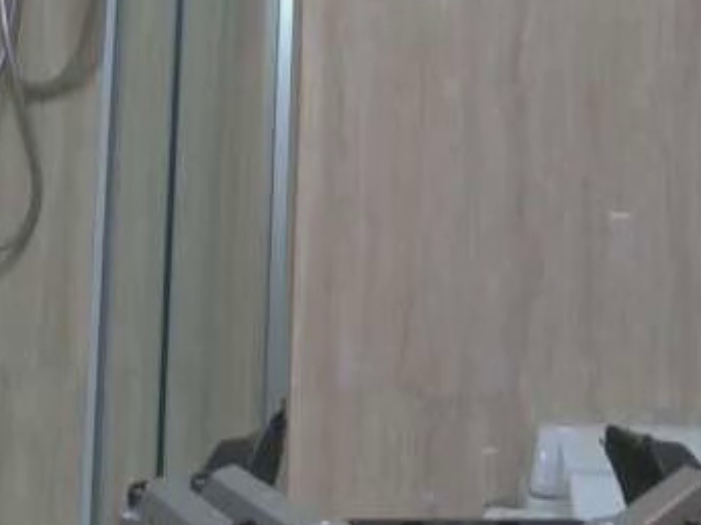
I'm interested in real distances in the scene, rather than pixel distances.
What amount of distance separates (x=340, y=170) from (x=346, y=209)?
47 millimetres

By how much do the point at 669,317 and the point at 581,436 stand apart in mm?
243

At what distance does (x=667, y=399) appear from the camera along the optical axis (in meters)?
0.96

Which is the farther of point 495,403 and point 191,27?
point 495,403

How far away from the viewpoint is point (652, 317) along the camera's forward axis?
97.0 centimetres

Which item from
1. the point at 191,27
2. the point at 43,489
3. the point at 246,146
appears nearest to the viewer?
the point at 191,27

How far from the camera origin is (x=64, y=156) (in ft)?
3.66

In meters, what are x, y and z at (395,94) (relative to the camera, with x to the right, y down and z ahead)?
(0.071, -0.198, 1.039)

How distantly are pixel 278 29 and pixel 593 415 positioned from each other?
2.134ft

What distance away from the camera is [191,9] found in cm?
70.7

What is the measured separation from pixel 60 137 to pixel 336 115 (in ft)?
1.48

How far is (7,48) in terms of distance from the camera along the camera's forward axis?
1123mm

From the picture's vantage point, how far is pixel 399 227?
1.02 m

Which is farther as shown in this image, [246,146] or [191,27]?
[246,146]

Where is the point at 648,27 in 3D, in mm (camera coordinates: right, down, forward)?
(472, -280, 1000)

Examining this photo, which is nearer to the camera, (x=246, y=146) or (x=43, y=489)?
(x=246, y=146)

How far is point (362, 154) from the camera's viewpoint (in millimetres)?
1037

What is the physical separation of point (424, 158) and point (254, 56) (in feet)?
0.91

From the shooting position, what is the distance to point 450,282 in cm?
100.2

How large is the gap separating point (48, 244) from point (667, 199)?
3.207ft

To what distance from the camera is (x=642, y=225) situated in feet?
3.21

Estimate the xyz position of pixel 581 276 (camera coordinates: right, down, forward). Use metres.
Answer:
(0.352, 0.016, 0.985)

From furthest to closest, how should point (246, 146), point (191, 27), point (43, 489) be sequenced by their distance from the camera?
point (43, 489)
point (246, 146)
point (191, 27)
